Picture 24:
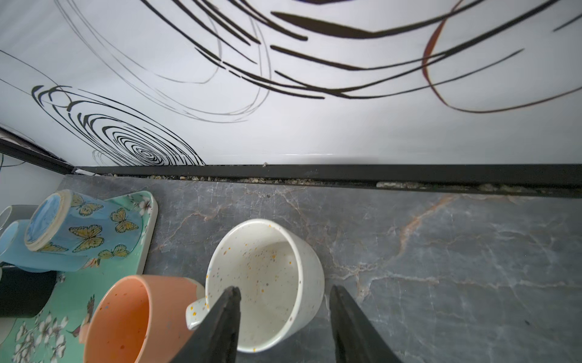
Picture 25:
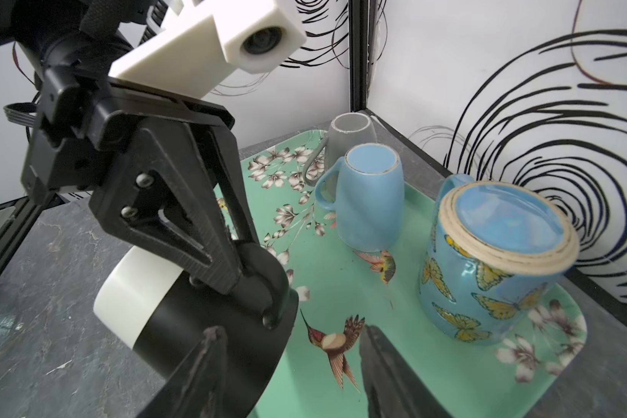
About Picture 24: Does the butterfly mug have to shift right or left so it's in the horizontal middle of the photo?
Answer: Right.
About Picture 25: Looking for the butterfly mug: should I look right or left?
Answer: Right.
